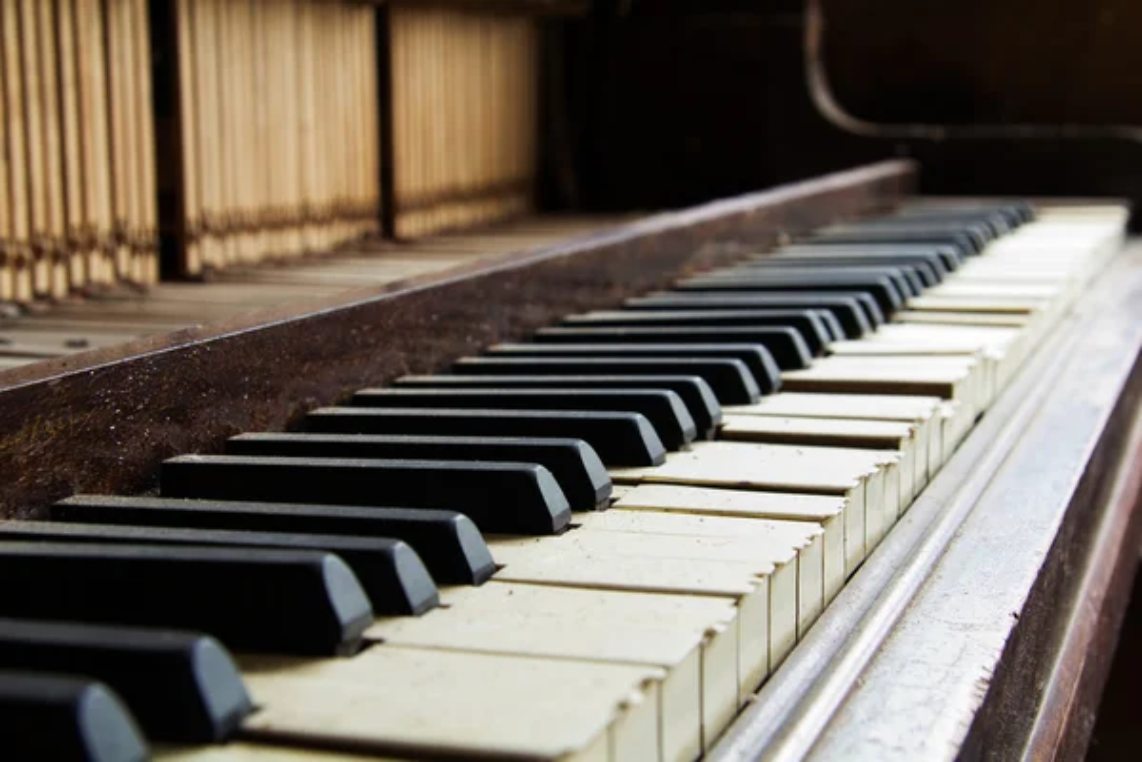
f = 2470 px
how far away is the black key at (x=410, y=526) from the chipped white key at (x=693, y=557)
[A] 1.0 inches
[B] 2.0 inches
B
Which of these two is further from the camera: the white key at (x=790, y=477), the chipped white key at (x=693, y=557)?
[A] the chipped white key
[B] the white key
B
What's the camera depth reading for the black key at (x=410, y=526)?
[A] 16.8 inches
[B] 36.1 inches
[C] 7.8 inches
[D] 77.9 inches
A
